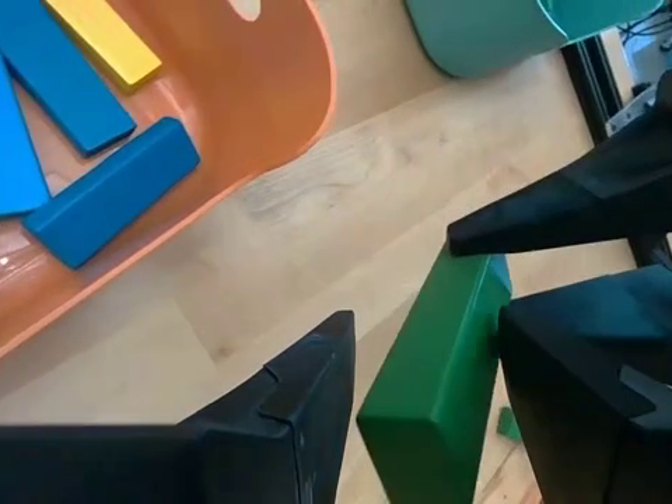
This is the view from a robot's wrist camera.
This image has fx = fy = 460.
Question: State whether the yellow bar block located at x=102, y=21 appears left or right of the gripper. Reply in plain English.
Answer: To reach the yellow bar block located at x=102, y=21, the hand has to go left.

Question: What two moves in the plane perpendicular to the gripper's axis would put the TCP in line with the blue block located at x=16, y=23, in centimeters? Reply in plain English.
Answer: In the end effector's frame, pointing the fingers straight at the blue block located at x=16, y=23 calls for a shift of 18.3 cm left and 8.7 cm up.

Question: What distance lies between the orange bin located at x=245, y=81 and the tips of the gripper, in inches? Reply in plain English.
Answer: The orange bin located at x=245, y=81 is located 7.2 in from the end effector's fingertips.

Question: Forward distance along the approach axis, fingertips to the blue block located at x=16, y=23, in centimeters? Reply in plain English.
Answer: Along the tool axis, the blue block located at x=16, y=23 sits beyond the tool tip by 14.1 cm.

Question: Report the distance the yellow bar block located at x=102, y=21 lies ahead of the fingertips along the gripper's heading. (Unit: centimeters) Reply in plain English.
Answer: The yellow bar block located at x=102, y=21 lies ahead of the gripper tips, along the gripper axis, by 16.7 cm.

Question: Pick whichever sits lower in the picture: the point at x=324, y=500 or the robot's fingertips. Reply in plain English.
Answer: The point at x=324, y=500 is lower in the picture.

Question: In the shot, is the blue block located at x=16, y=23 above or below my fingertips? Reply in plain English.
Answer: The blue block located at x=16, y=23 appears above the fingertips in the shot.

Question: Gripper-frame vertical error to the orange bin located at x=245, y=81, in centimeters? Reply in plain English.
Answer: The up/down offset of the orange bin located at x=245, y=81 from the tool axis, in the tool frame, is 6.0 cm up.

